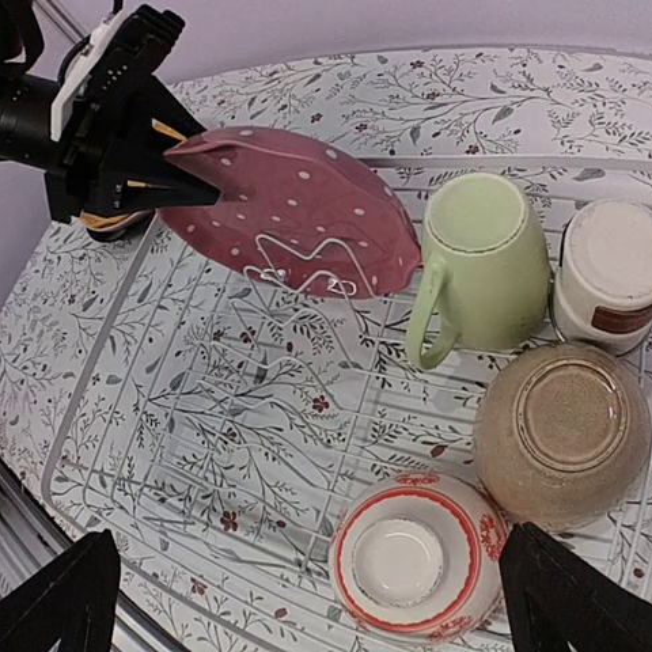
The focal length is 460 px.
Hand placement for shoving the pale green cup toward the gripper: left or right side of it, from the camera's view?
right

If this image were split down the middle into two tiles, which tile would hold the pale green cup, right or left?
right

